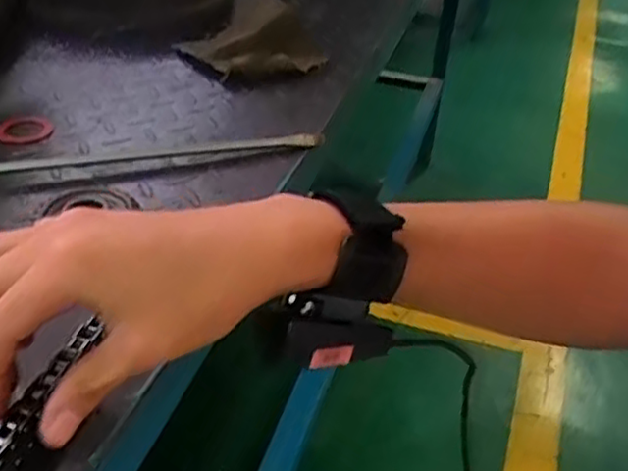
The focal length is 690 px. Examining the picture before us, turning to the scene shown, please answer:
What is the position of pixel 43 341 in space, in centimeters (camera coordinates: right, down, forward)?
(-16.1, 6.3, 41.2)

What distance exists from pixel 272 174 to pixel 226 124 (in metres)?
0.095

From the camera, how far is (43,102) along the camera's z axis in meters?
0.610

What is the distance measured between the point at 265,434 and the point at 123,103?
0.366m

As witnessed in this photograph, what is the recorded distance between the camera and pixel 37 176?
51.5 centimetres

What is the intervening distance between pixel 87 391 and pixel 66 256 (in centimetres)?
6.2

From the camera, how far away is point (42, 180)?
20.18 inches

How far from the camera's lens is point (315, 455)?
3.458 ft

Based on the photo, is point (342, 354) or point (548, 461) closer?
point (342, 354)

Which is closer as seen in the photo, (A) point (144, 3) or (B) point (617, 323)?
(B) point (617, 323)

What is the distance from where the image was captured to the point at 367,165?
158.4 centimetres

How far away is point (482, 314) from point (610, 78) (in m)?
2.131

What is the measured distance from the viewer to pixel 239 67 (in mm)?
668

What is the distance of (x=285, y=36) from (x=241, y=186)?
0.248 meters

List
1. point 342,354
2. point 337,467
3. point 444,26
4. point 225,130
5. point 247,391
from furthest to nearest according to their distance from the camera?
point 444,26
point 337,467
point 247,391
point 225,130
point 342,354

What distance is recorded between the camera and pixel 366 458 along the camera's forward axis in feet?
3.489

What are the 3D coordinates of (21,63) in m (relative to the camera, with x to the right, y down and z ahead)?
(-0.288, -0.170, 0.681)

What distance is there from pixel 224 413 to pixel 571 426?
2.301 feet

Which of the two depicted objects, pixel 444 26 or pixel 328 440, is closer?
pixel 328 440

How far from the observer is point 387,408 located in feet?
3.528

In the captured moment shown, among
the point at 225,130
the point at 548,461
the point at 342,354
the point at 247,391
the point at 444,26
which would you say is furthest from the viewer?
the point at 444,26

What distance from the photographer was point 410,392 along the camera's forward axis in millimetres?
1078

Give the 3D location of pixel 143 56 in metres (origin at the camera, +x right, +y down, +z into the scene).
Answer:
(-0.174, -0.183, 0.707)
